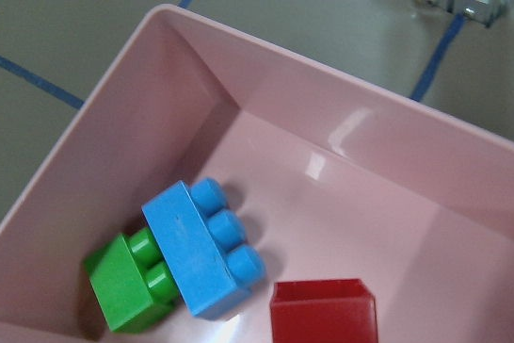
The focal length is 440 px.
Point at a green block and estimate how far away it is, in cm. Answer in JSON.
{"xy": [136, 291], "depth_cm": 31.7}
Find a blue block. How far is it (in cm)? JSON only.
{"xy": [199, 235], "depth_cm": 31.8}
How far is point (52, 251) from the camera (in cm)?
30.8
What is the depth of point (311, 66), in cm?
25.4
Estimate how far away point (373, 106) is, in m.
0.252
